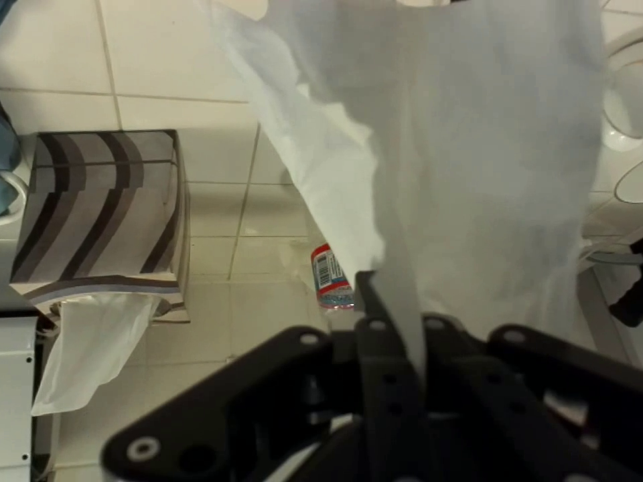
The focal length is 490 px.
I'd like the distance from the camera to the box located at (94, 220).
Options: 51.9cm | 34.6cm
34.6cm
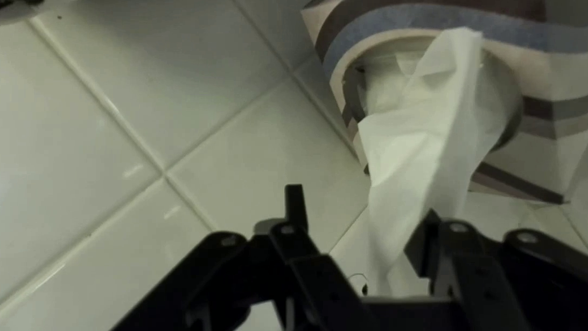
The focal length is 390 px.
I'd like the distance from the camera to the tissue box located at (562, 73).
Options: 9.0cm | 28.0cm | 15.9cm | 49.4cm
15.9cm
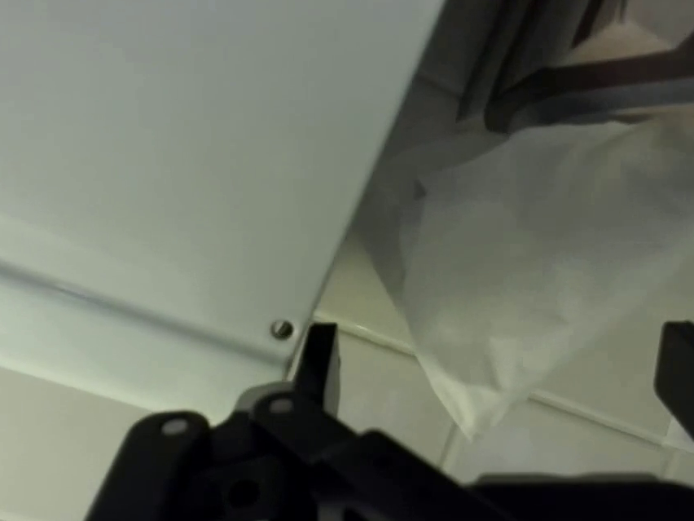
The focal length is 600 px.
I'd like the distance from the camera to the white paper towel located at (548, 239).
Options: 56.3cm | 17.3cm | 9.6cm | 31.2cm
17.3cm
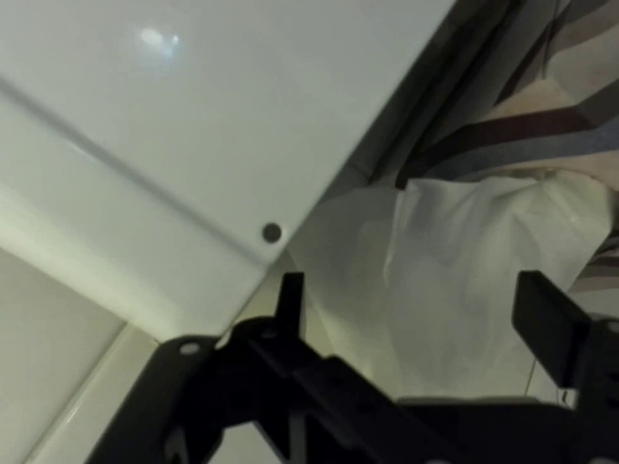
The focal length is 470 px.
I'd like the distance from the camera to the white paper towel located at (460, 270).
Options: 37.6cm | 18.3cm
18.3cm
